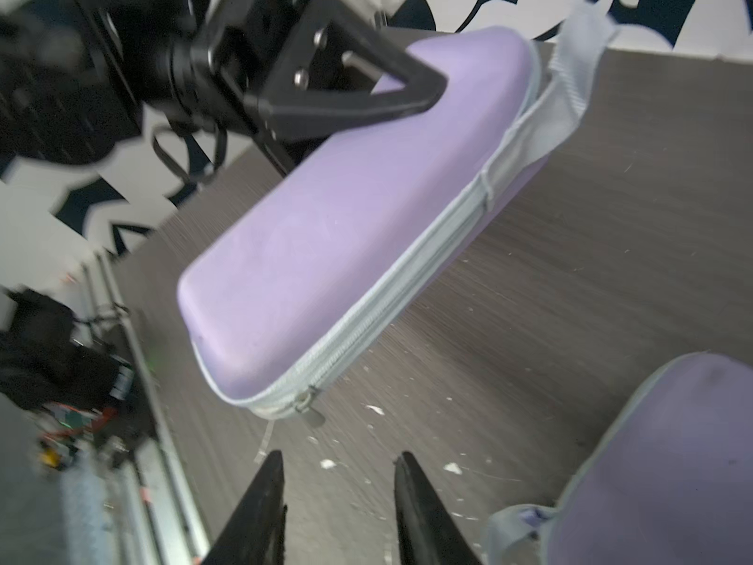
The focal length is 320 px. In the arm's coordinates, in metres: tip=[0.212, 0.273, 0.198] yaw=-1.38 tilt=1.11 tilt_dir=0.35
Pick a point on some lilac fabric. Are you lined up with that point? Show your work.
Lilac fabric: at (274, 283)
Spot straight below the gripper: (429, 503)
Error right in the image ≈ -0.023 m
Error up in the image ≈ 0.054 m
Image right, in the arm's axes = (cos(yaw), sin(yaw)) = (cos(-1.38), sin(-1.38)) = (0.190, -0.982)
Image up, in the arm's axes = (-sin(yaw), cos(yaw)) = (0.982, 0.190)
Move = error right × image right + error up × image up = -0.023 × (0.190, -0.982) + 0.054 × (0.982, 0.190) = (0.049, 0.033) m
New position = tip + move = (0.212, 0.273) + (0.049, 0.033) = (0.261, 0.306) m
Distance to move = √(0.049² + 0.033²) = 0.059 m
Lined up (within 0.02 m)? 0.059 ≥ 0.02, so no
